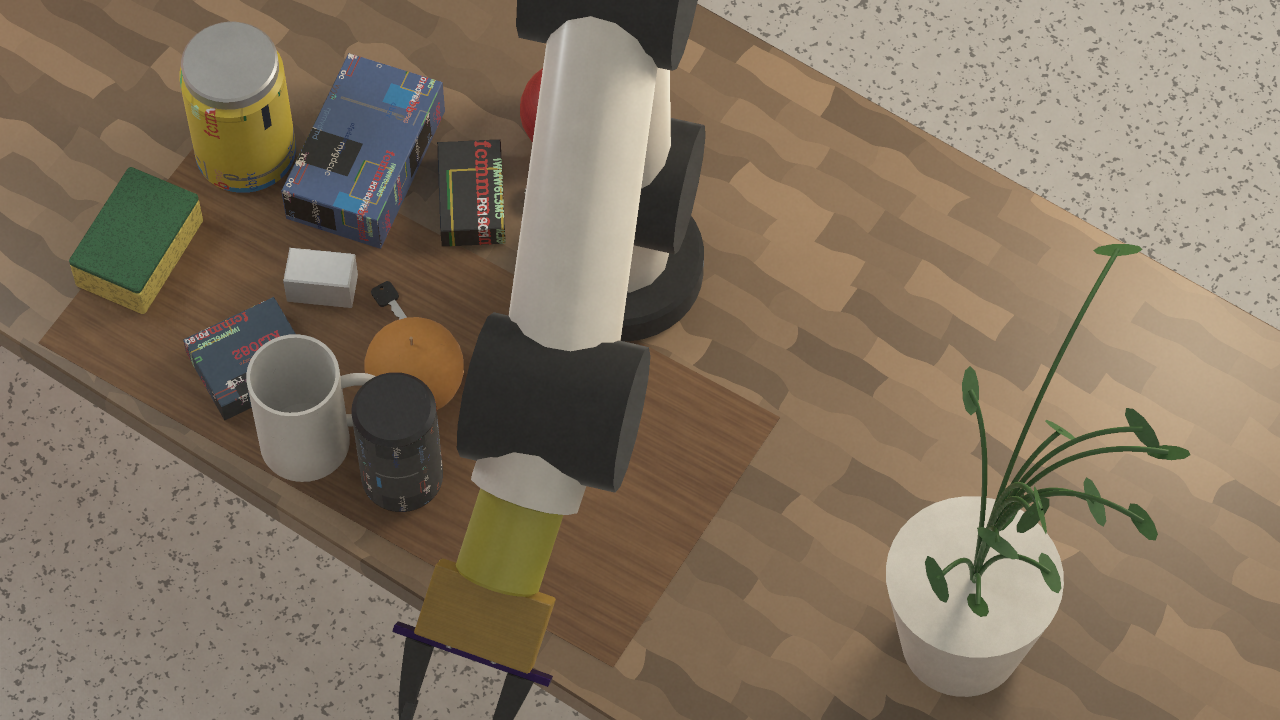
Q: How far back from the lens is the box @ 234,352? Roughly is fine.
A: 2.8 meters
Q: Estimate depth: the key @ 388,298. Roughly is fine.
A: 2.9 meters
Q: From where this photo was taken, how far away is the mug @ 300,406? Roughly is fine.
A: 2.8 meters
Q: What's the z-distance of the spot at pixel 422,420 from the camera? Roughly is fine.
A: 2.7 meters
